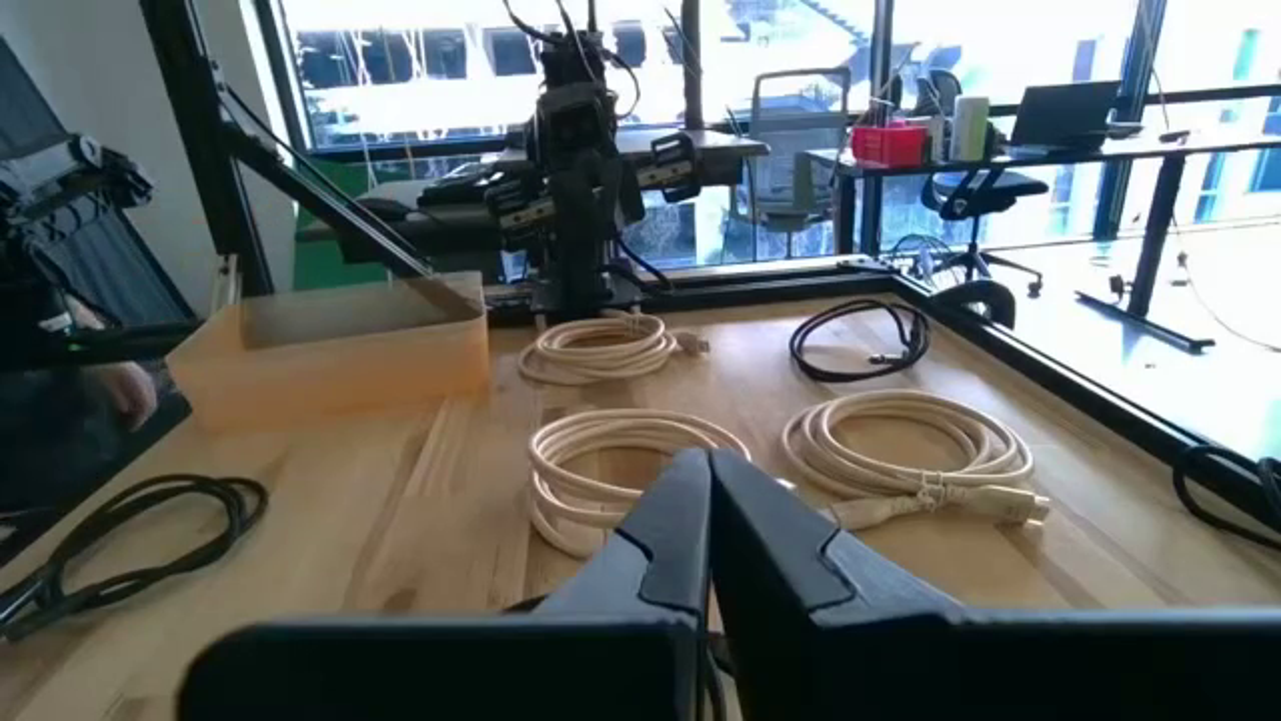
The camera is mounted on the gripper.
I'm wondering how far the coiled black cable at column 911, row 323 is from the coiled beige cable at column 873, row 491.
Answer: about 29.4 cm
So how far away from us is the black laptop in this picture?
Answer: about 244.0 cm
